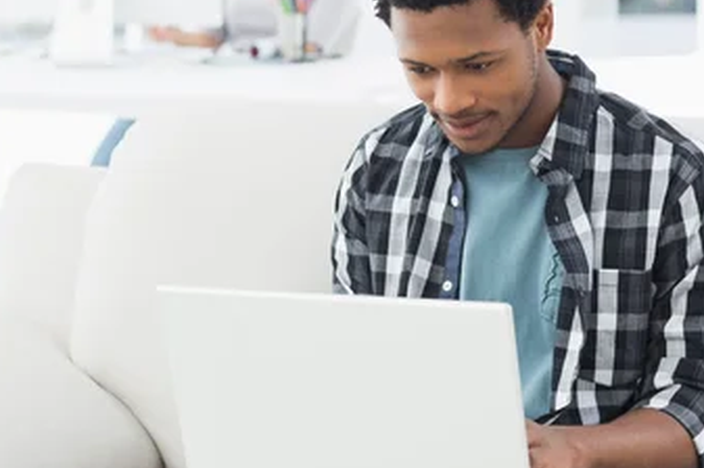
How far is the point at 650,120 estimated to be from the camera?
2.03 metres

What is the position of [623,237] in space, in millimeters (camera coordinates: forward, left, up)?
(1977, -263, -3)

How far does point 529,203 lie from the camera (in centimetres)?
203

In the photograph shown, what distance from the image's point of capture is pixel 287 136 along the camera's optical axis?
236 centimetres

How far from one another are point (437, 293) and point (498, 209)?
105mm

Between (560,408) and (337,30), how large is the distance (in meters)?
2.76

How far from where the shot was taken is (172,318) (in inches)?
69.2

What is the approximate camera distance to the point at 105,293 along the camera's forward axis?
93.8 inches

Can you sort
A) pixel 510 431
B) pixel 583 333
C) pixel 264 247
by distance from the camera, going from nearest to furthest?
pixel 510 431 → pixel 583 333 → pixel 264 247

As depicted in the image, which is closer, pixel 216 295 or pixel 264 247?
pixel 216 295

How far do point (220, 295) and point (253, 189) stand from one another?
0.63 metres

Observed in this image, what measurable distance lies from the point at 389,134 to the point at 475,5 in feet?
0.79

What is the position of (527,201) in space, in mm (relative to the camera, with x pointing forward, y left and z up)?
(2034, -175, 32)

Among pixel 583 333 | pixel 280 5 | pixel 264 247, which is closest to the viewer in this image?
pixel 583 333

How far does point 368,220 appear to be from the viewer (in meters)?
2.11

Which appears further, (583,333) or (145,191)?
(145,191)

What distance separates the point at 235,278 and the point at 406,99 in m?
1.78

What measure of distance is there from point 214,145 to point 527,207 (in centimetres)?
50

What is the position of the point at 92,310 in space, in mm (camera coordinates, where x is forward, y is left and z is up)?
(2394, 306, -90)

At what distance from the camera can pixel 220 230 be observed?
2.34 meters

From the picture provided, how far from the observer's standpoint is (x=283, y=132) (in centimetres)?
237

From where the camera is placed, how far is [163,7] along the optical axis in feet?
14.0
